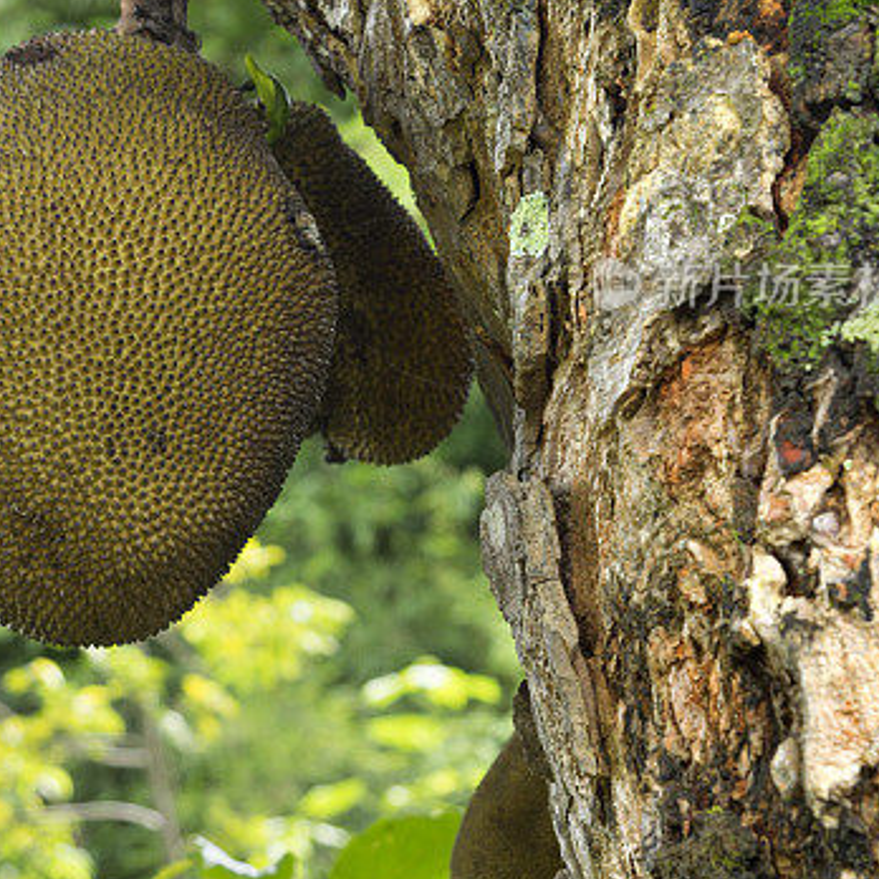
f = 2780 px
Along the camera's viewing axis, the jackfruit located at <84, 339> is 1574mm out.
